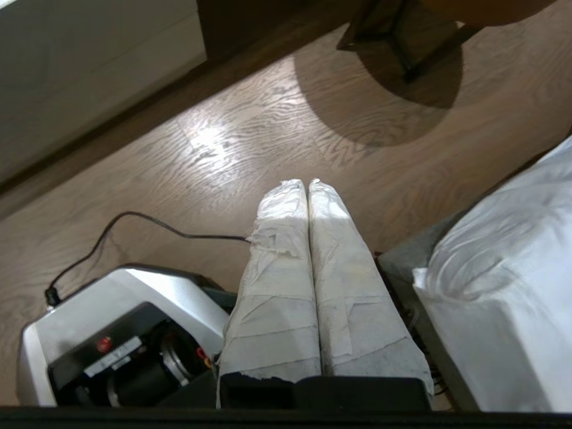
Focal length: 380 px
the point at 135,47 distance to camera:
702 millimeters
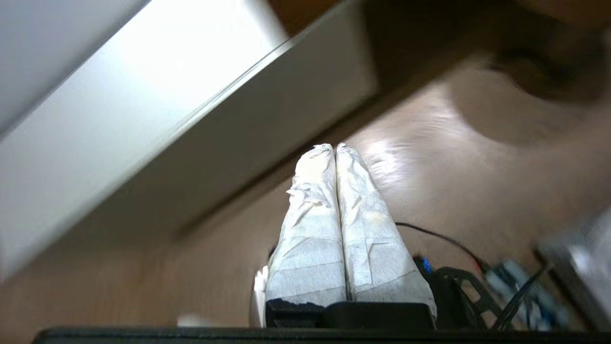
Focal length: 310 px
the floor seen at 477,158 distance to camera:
1033 millimeters
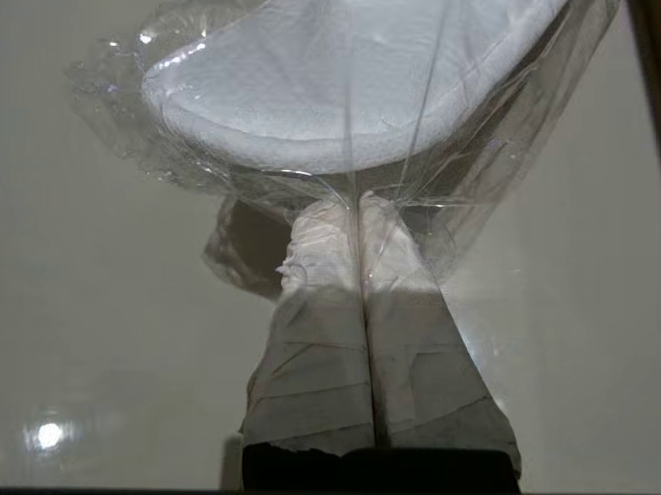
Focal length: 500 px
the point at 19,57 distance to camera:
265 millimeters
